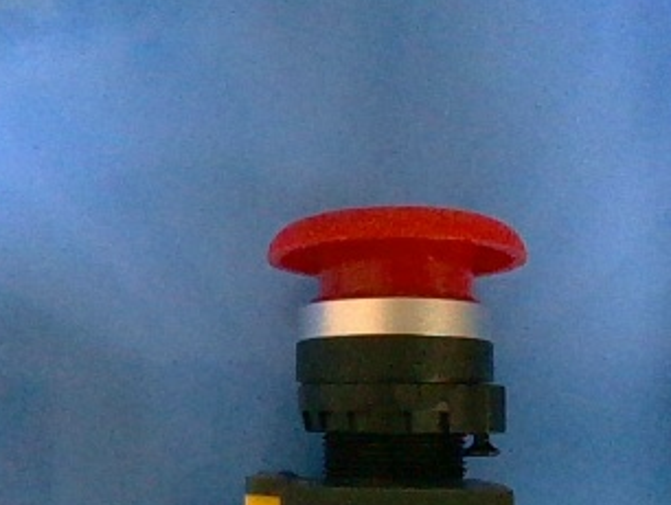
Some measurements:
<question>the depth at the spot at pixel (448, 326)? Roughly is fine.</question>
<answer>5 inches.</answer>
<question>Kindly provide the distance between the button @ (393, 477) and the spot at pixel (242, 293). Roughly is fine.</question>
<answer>2 inches.</answer>
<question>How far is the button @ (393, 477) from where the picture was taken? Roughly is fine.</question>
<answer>5 inches.</answer>
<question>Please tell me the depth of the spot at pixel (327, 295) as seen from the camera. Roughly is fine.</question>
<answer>5 inches.</answer>
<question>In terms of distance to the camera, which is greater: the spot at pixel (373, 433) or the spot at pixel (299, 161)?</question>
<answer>The spot at pixel (299, 161).</answer>
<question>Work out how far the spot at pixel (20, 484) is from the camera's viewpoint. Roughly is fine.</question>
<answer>6 inches.</answer>
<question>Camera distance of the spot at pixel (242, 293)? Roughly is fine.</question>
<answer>6 inches.</answer>
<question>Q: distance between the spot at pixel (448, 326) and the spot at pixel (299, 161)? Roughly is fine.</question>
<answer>2 inches.</answer>
